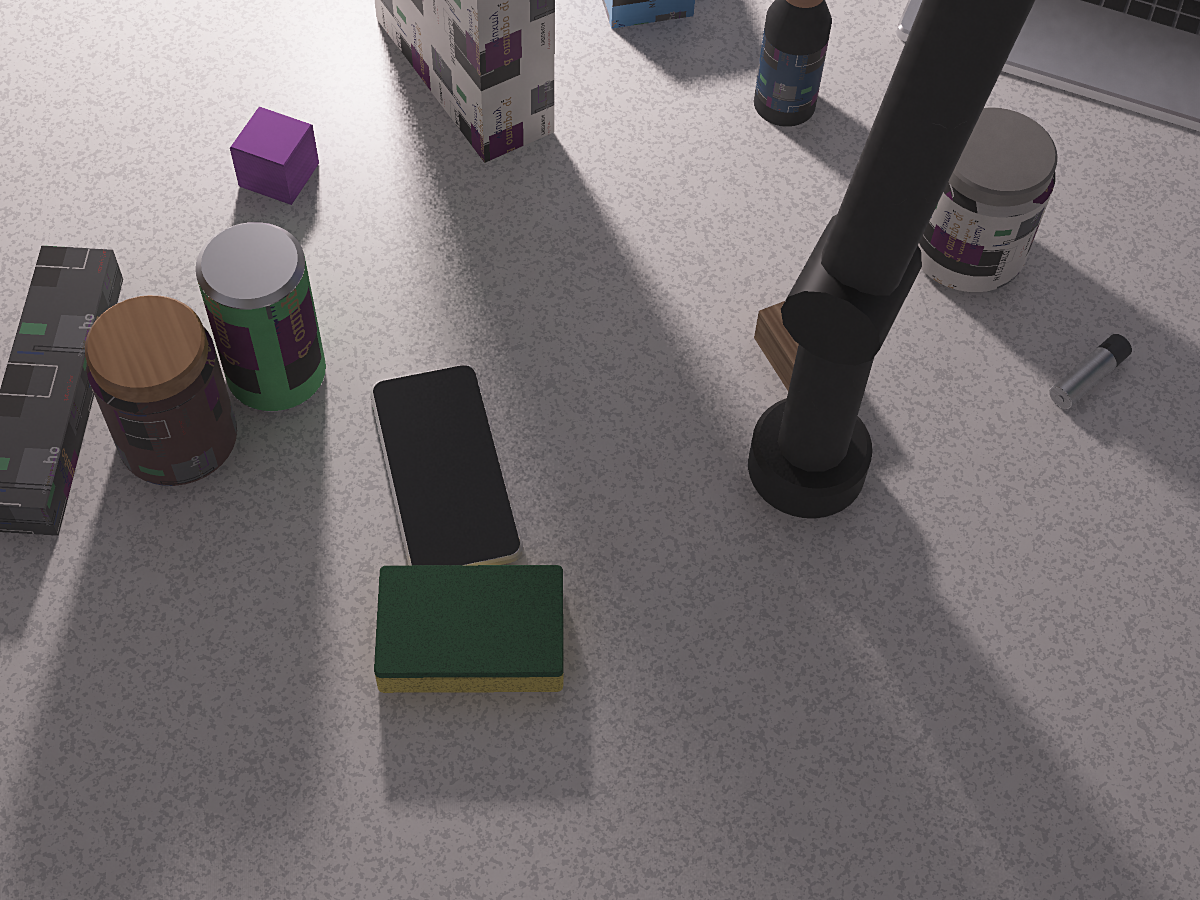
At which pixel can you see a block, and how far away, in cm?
(275,155), 117.8 cm

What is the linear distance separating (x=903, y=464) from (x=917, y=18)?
1.341ft

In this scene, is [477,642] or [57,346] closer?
[477,642]

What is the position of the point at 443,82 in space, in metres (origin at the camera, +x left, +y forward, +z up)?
(0.114, 1.233, 0.267)

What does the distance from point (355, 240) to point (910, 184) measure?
1.616 ft

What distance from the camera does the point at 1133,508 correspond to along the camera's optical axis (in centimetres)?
109.7

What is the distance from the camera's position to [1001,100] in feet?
4.199

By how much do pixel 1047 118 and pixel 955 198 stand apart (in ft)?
0.675

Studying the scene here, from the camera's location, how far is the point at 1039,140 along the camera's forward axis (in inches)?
43.99

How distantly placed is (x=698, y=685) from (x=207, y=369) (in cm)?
35.1

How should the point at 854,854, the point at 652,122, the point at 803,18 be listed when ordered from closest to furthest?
1. the point at 854,854
2. the point at 803,18
3. the point at 652,122

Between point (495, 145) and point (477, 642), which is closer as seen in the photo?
point (477, 642)

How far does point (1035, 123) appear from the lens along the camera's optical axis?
3.691 ft

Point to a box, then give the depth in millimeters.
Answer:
(50, 385), 1084 millimeters

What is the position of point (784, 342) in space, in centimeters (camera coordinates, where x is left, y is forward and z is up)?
(-12.1, 112.0, 7.1)

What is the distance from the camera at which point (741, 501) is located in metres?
1.092

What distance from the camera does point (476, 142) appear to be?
1229mm

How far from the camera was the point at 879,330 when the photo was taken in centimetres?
90.7

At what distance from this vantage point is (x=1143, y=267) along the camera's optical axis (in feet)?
3.937
